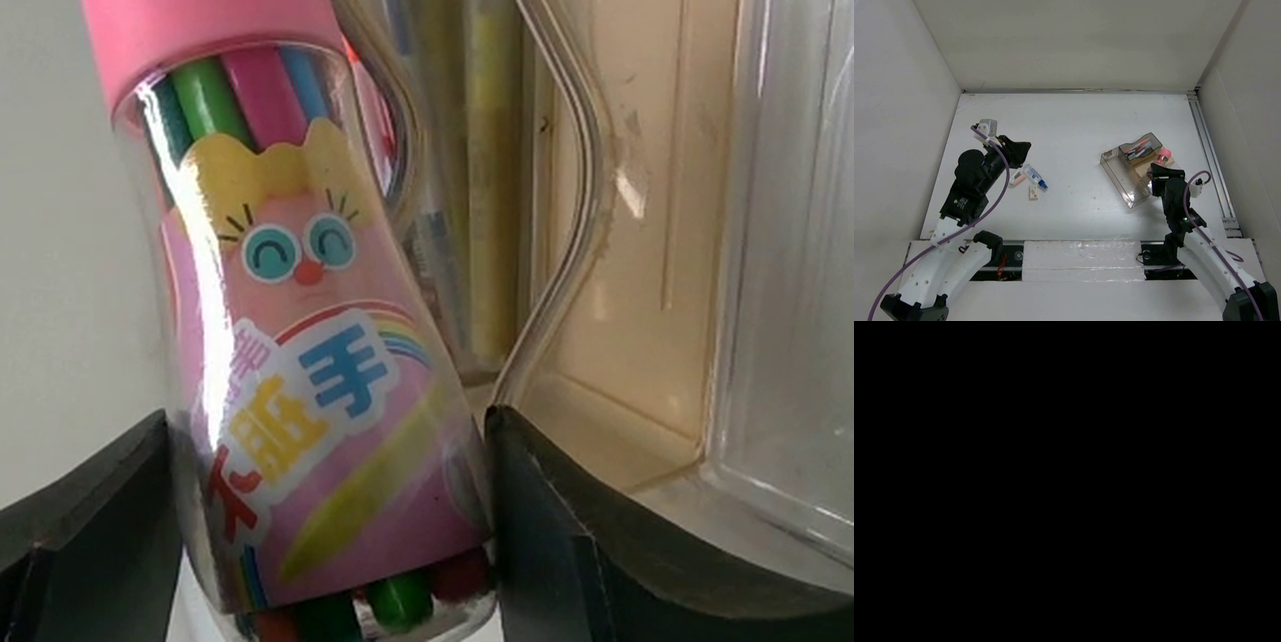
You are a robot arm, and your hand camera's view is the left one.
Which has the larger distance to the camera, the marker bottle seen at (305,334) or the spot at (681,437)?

the spot at (681,437)

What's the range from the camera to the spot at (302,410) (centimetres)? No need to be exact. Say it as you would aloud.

eleven centimetres

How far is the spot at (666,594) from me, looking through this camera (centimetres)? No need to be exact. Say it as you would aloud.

seven centimetres

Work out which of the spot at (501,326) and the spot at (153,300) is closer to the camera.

the spot at (501,326)

